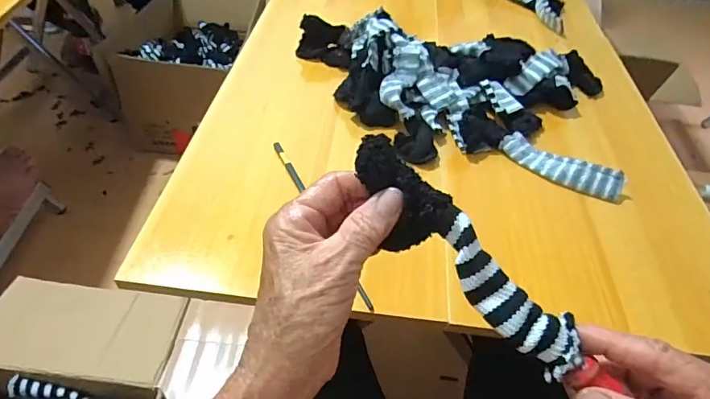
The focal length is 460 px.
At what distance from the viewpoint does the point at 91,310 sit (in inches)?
26.60

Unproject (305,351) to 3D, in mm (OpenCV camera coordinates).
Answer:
(-25, 76, 229)

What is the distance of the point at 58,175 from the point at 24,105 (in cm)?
38.1

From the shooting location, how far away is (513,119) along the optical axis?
0.576 m

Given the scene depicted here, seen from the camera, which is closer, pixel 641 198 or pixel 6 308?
pixel 641 198

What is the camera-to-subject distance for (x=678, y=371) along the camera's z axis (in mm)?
226

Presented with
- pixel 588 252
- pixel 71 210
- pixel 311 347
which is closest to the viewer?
pixel 311 347

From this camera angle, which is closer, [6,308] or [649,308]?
[649,308]

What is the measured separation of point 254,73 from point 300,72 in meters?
0.064

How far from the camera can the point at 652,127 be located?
0.623 m

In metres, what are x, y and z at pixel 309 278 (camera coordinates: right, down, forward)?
(-0.023, 0.040, 0.234)

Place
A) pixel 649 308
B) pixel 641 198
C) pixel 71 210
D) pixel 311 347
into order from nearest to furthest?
pixel 311 347, pixel 649 308, pixel 641 198, pixel 71 210

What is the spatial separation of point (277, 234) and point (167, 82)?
1.061 metres

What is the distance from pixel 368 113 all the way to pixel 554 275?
281mm

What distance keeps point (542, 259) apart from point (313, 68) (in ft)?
1.338

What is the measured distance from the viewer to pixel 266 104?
0.596 m

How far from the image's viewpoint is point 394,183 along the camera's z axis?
0.263 meters

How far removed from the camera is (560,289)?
1.421 feet

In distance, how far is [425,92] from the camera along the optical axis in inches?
23.15

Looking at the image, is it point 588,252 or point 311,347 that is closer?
point 311,347

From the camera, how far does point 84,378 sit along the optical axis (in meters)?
0.595

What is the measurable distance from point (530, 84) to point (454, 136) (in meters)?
0.139

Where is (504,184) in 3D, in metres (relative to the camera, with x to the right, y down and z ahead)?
(0.172, -0.017, 0.528)
